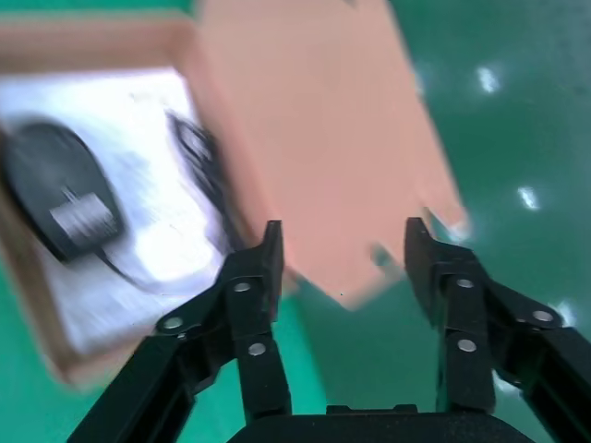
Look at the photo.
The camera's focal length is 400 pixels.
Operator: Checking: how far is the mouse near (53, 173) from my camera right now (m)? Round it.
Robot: 0.29
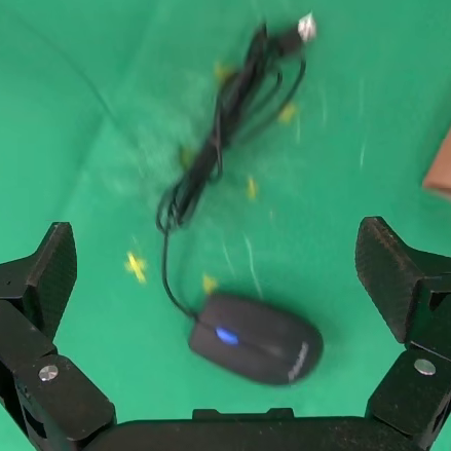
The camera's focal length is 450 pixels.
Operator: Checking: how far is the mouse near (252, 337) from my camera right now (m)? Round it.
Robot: 0.33
